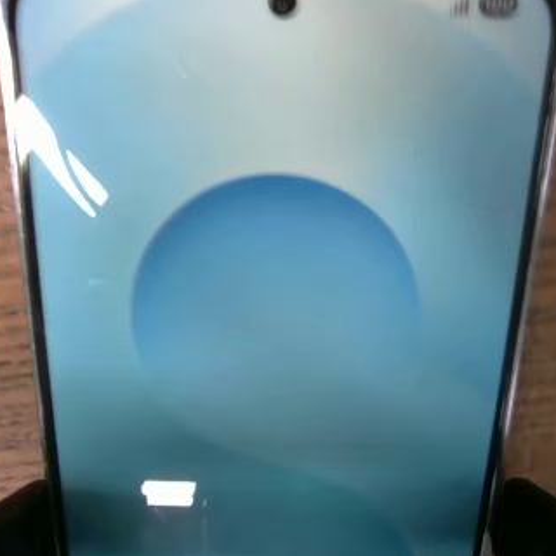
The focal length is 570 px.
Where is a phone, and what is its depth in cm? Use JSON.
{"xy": [280, 148], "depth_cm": 7.2}
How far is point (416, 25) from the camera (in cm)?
6.9
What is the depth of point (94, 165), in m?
0.073
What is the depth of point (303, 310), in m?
0.078
